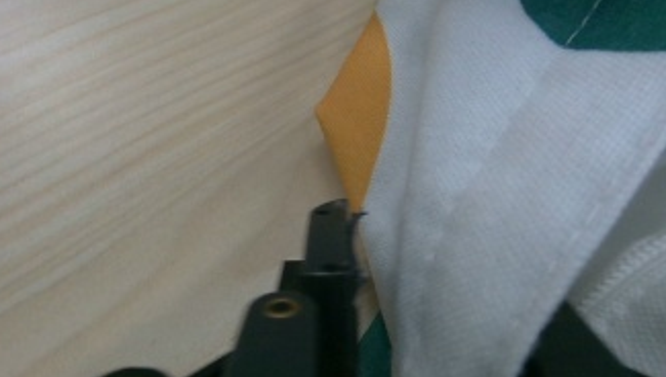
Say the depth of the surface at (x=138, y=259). about 0.13 metres
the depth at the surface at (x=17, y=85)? about 0.16 metres
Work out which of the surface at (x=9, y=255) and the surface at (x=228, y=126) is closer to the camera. the surface at (x=9, y=255)
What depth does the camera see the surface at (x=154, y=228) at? about 0.13 metres
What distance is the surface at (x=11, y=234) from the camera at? about 0.13 metres
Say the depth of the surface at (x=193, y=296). about 0.12 metres
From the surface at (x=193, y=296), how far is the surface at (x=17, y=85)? about 0.11 metres
